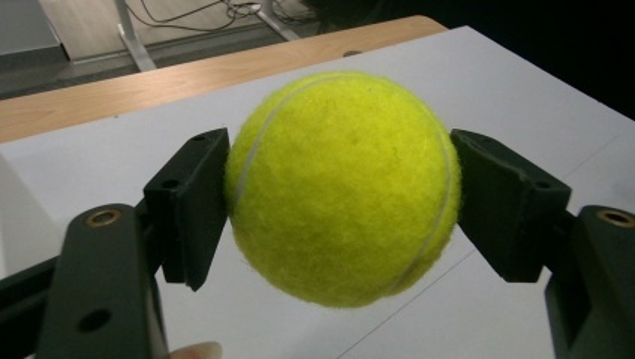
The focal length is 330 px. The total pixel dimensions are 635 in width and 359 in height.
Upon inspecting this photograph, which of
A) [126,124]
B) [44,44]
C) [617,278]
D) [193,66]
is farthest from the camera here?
[44,44]

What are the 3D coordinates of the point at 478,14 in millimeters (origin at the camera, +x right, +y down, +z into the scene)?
(622, -641, 1247)

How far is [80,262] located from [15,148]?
326mm

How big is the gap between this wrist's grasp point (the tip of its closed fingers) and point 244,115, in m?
0.271

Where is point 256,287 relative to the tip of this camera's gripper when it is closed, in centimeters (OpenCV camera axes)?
(-4.9, 8.3, 12.8)

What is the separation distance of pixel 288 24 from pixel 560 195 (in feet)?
7.293

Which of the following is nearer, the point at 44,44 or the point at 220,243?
the point at 220,243

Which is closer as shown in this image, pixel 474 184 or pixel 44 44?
pixel 474 184

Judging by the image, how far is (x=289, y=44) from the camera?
0.518 metres

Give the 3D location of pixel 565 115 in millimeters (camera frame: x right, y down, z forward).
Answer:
(347, -90, 451)

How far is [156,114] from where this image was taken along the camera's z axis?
0.340 metres

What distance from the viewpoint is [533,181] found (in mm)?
74

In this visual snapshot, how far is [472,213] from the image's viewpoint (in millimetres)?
94

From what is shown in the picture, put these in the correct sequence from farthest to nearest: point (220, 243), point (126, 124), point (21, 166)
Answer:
point (126, 124) > point (21, 166) > point (220, 243)

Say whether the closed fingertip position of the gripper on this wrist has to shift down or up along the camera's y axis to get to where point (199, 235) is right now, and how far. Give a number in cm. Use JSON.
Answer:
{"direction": "down", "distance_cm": 1.8}

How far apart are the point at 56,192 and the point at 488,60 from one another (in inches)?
23.67

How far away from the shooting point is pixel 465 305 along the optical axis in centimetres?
24.8

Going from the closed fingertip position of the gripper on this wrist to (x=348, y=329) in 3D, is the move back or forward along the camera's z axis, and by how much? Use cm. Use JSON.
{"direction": "forward", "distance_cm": 11.8}

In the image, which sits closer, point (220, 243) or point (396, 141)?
point (396, 141)

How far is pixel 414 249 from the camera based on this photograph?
0.076 metres

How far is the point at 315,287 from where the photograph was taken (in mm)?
80

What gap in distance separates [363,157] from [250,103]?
323 millimetres

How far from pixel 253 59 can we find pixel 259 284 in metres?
0.352

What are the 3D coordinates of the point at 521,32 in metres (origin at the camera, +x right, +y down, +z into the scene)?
(0.710, -0.514, 1.120)

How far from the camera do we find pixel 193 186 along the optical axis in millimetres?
77

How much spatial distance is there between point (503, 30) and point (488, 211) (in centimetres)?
137.7

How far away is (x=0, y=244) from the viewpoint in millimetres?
139
